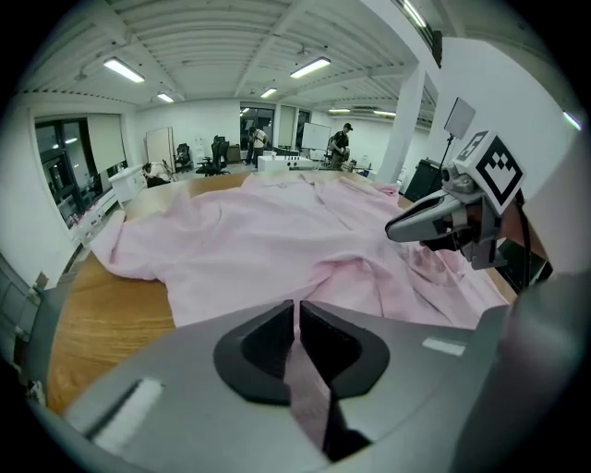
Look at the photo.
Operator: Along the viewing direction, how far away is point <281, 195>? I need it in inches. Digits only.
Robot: 13.4
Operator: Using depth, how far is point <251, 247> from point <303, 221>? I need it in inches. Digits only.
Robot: 4.1
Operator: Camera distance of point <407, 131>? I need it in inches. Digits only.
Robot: 50.7
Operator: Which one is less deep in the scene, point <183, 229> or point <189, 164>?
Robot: point <183, 229>
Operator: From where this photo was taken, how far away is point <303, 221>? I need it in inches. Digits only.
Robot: 9.6
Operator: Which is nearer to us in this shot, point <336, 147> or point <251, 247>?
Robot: point <251, 247>
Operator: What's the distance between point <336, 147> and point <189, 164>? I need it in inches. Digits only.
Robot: 209.0
